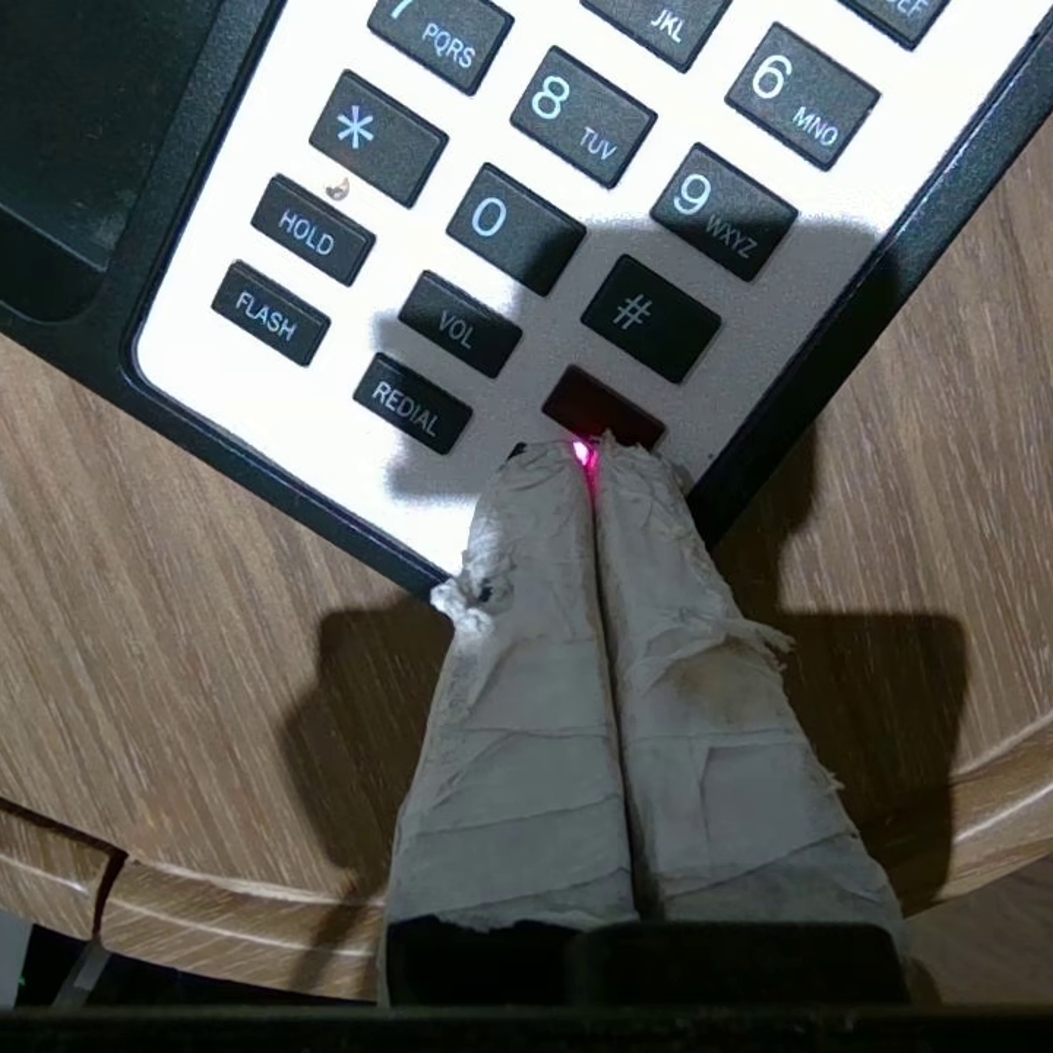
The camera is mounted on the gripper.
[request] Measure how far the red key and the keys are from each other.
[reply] approx. 2.6 centimetres
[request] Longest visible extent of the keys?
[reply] approx. 1.5 centimetres
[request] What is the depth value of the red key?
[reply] approx. 12.2 centimetres
